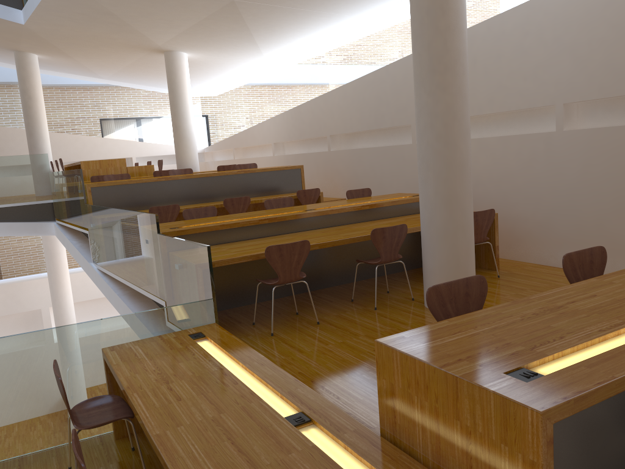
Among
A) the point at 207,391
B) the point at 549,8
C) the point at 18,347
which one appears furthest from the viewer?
the point at 549,8

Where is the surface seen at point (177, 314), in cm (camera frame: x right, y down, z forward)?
(-92, 54, 369)

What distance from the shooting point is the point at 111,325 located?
3519 mm

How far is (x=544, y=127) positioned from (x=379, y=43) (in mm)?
2990

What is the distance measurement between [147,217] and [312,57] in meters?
5.68

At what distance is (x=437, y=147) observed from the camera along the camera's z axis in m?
4.21

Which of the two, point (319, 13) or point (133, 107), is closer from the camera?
point (319, 13)

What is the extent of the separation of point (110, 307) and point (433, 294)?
43.9 ft

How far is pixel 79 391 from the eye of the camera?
347 cm

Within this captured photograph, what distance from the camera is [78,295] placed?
13.6m

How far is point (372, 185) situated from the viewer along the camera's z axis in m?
8.22

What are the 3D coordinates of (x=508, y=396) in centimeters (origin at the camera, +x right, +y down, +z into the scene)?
(56, 46, 156)

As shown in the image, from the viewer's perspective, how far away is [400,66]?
286 inches

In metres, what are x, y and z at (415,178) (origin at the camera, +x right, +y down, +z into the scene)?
(1.40, -0.76, 7.32)

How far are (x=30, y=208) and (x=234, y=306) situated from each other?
5913 millimetres

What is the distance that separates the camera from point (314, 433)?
222cm

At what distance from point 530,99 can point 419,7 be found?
2.08 meters

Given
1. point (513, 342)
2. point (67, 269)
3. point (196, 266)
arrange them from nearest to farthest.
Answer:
point (513, 342) < point (196, 266) < point (67, 269)

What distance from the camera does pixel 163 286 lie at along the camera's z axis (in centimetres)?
472

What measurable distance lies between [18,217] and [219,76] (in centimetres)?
544

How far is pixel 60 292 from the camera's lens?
11642 millimetres

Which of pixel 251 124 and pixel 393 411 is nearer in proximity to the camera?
pixel 393 411
